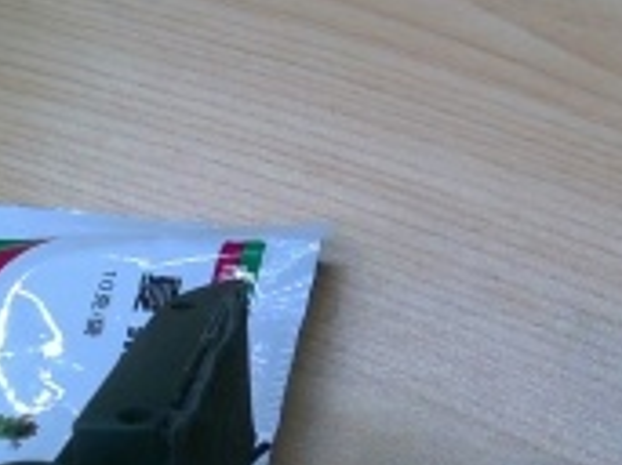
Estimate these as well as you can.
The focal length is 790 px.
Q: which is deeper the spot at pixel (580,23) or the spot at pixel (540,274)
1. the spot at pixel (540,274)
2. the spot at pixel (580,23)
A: 2
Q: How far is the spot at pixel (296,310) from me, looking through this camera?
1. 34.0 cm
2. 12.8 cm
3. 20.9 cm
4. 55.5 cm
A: 2
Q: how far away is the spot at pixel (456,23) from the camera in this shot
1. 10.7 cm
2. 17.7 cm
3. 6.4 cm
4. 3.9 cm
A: 2
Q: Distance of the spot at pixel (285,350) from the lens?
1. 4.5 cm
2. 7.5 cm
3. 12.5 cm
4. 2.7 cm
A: 3
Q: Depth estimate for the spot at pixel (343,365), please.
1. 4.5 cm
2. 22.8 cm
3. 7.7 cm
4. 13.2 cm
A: 4
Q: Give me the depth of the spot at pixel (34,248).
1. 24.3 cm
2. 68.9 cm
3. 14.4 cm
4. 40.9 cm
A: 3
